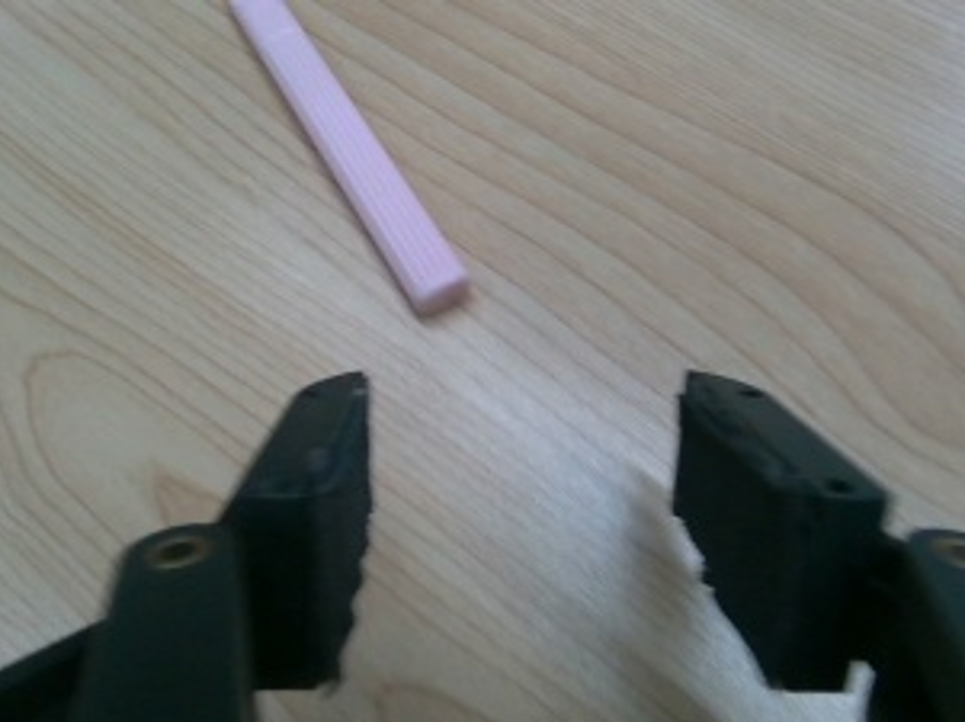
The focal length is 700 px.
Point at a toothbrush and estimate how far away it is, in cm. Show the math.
Location: (357, 152)
Edges: (323, 165), (373, 134)
Span in the image = √((373 − 323)² + (165 − 134)²) = 59 px
Real span ≈ 1.3 cm
Distance = focal length × real span / span in the image = 700 × 1.3 / 59 = 15.4 cm
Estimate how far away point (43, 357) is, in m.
0.147
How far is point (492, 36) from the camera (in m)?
0.174
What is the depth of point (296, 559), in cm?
6.9
